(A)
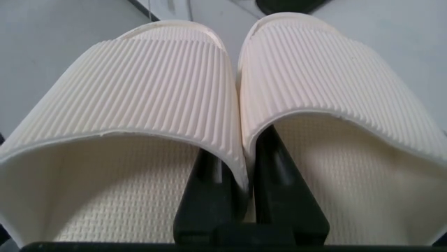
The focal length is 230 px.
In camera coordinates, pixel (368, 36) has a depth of thirty-one centimetres.
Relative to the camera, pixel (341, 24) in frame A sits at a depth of thirty-three centimetres.
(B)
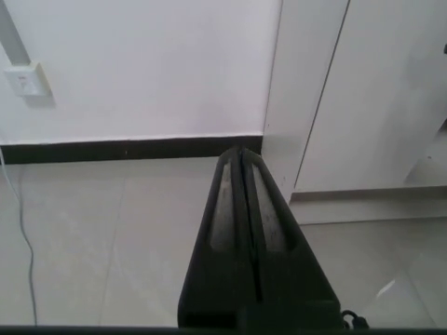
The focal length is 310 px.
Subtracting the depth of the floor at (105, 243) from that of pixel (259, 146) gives sixteen centimetres.
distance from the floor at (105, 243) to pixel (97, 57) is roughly thirty-eight centimetres
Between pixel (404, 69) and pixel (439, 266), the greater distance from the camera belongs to pixel (439, 266).
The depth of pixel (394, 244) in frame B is sixty-seven centimetres.
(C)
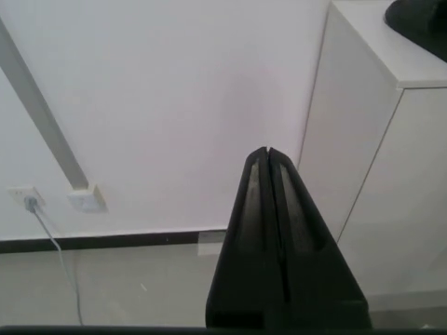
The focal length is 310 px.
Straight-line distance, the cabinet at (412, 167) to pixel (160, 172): fifty-two centimetres.
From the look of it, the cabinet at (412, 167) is thirty-seven centimetres from the camera.
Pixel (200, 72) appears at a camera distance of fifty-five centimetres.
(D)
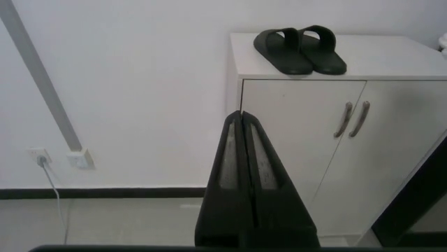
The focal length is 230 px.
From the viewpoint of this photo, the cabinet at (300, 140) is forty-seven centimetres away.
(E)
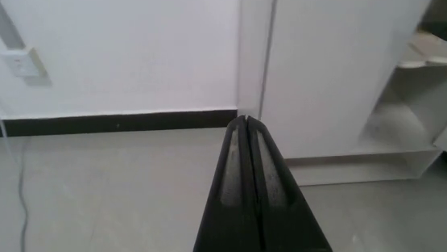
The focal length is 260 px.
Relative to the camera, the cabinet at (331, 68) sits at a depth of forty-three centimetres.
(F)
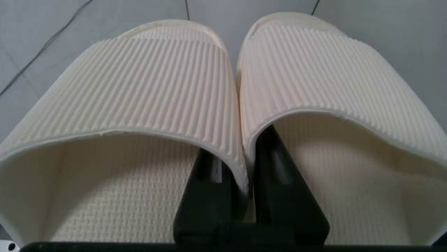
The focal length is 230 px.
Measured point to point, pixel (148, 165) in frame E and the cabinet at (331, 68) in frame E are fifty centimetres apart.
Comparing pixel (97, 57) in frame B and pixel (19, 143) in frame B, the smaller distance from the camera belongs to pixel (97, 57) in frame B.
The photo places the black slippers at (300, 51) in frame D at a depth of forty-four centimetres.
